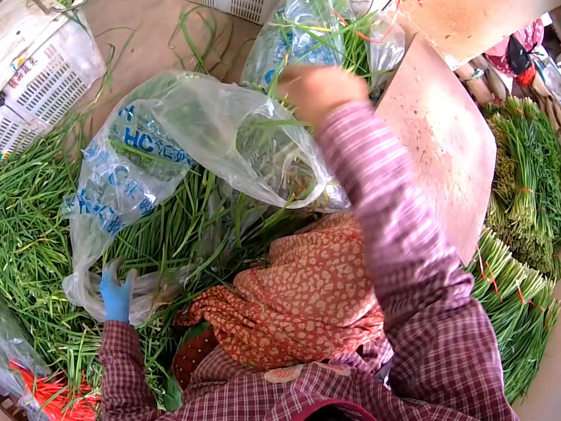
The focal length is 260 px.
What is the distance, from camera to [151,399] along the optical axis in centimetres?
31.7

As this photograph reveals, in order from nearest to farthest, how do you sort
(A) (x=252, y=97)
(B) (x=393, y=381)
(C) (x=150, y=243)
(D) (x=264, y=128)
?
(B) (x=393, y=381), (A) (x=252, y=97), (D) (x=264, y=128), (C) (x=150, y=243)

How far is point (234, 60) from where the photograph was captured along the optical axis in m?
0.73

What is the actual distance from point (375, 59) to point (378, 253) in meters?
0.42

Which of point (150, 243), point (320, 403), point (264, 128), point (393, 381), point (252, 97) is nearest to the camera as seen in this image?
point (320, 403)

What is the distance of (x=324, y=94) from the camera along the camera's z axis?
240 millimetres

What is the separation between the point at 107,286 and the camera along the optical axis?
0.40m

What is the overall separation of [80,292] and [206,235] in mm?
326

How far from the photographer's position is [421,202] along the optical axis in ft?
0.83

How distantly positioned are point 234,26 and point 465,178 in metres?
0.87

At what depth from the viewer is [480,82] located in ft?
3.04

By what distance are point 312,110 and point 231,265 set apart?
476mm

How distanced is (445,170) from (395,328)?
34.8 cm

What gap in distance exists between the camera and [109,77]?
63.1 centimetres

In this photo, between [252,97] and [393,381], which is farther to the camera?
[252,97]

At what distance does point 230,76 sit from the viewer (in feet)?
2.38

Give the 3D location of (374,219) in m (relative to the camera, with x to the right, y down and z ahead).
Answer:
(0.095, 0.009, 0.248)

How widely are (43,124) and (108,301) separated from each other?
1.958ft

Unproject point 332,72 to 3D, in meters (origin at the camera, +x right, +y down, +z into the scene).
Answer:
(0.059, -0.147, 0.243)

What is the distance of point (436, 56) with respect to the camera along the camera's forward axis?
487 mm

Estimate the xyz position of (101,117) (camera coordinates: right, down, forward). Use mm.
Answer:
(-558, -298, 624)

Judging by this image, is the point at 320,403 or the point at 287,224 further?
the point at 287,224

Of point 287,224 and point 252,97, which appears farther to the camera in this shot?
point 287,224
